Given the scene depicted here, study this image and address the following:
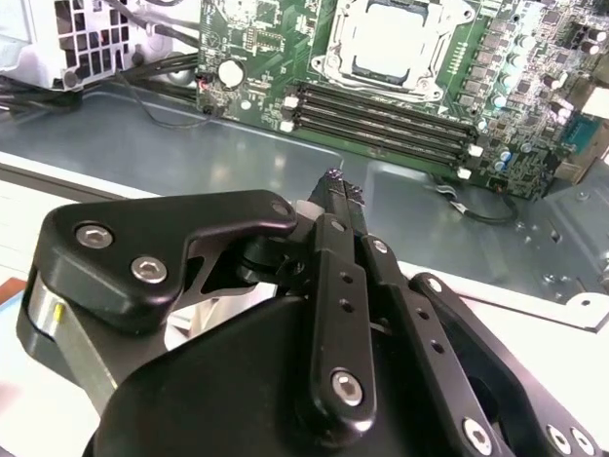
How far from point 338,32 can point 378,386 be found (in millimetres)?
267

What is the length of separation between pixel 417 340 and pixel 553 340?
0.175m

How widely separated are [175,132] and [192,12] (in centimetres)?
9.8

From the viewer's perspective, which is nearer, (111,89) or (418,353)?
(418,353)

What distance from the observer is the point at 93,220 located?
0.076 metres

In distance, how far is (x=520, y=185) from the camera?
32.0cm

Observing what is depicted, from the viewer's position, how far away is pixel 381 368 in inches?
3.15

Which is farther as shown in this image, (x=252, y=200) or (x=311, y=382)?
(x=252, y=200)

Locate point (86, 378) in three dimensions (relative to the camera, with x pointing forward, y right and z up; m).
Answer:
(0.069, -0.039, -0.027)

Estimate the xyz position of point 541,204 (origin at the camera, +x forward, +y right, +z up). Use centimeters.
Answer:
(27.4, 16.9, 1.7)

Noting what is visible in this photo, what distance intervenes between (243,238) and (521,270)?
20.7 centimetres

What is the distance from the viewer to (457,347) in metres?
0.102

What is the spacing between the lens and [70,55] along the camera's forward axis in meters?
0.259

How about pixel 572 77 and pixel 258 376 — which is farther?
pixel 572 77

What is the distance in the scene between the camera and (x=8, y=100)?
259mm

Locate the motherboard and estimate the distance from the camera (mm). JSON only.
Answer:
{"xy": [481, 101], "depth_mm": 289}

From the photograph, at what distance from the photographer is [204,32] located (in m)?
0.299

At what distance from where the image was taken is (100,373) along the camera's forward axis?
0.065m
